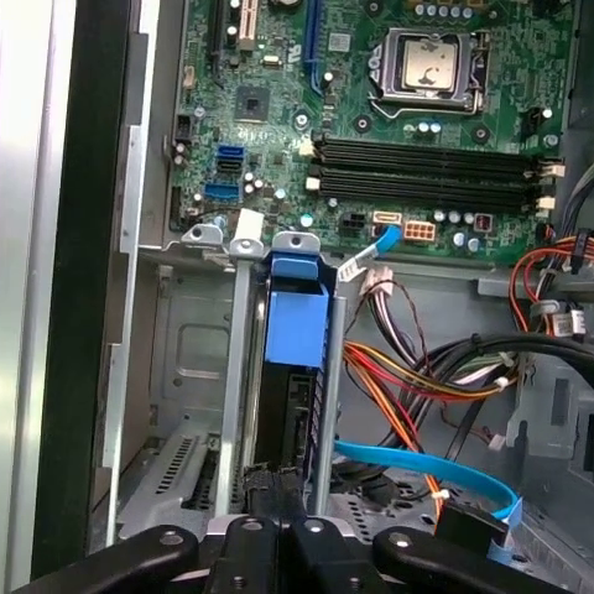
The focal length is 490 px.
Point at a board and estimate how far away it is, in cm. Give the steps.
Pixel: (531, 46)
Endpoints: (192, 126), (561, 126)
Span in pixels = 561 − 192 = 369 px
Real span ≈ 23.7 cm
Depth = focal length × real span ÷ span in pixels = 490 × 23.7 ÷ 369 = 31.5 cm
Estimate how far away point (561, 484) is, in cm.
27.8
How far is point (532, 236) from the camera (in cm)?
31.1
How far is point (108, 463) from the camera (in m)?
0.17
